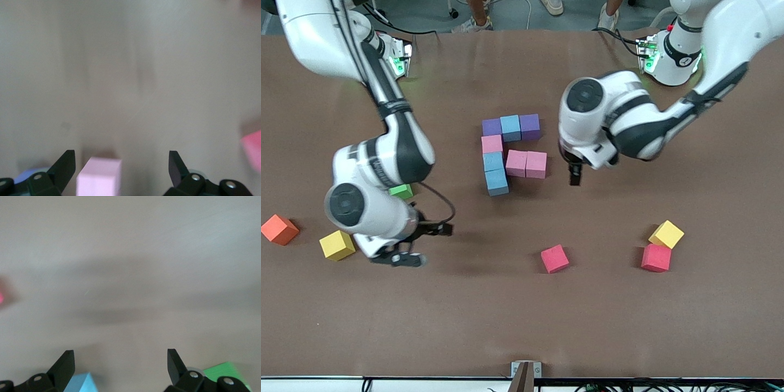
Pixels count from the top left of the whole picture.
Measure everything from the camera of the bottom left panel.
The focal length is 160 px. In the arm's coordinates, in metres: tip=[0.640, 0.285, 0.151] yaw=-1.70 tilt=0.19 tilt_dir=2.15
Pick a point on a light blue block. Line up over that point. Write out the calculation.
Light blue block: pixel (81, 383)
Where the gripper would land: (136, 307)
Gap right in the picture ≈ -0.117 m
Gap up in the picture ≈ -0.166 m
Picture right, in the arm's axes = (cos(yaw), sin(yaw)) = (cos(-1.70), sin(-1.70)) = (-0.129, -0.992)
Picture up, in the arm's axes = (-sin(yaw), cos(yaw)) = (0.992, -0.129)
Move = gap right × picture right + gap up × picture up = -0.117 × (-0.129, -0.992) + (-0.166) × (0.992, -0.129) = (-0.150, 0.137) m
New position = tip + move = (0.640, 0.285) + (-0.150, 0.137) = (0.490, 0.422) m
Length of the move = √((-0.150)² + 0.137²) = 0.203 m
Lined up already (within 0.02 m)? 0.203 ≥ 0.02, so no
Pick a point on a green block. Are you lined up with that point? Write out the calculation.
Green block: pixel (224, 370)
Where the gripper would land: (136, 307)
Gap right in the picture ≈ 0.174 m
Gap up in the picture ≈ -0.121 m
Picture right, in the arm's axes = (cos(yaw), sin(yaw)) = (cos(-1.70), sin(-1.70)) = (-0.129, -0.992)
Picture up, in the arm's axes = (-sin(yaw), cos(yaw)) = (0.992, -0.129)
Move = gap right × picture right + gap up × picture up = 0.174 × (-0.129, -0.992) + (-0.121) × (0.992, -0.129) = (-0.142, -0.157) m
New position = tip + move = (0.640, 0.285) + (-0.142, -0.157) = (0.498, 0.128) m
Length of the move = √((-0.142)² + (-0.157)²) = 0.212 m
Lined up (within 0.02 m)? 0.212 ≥ 0.02, so no
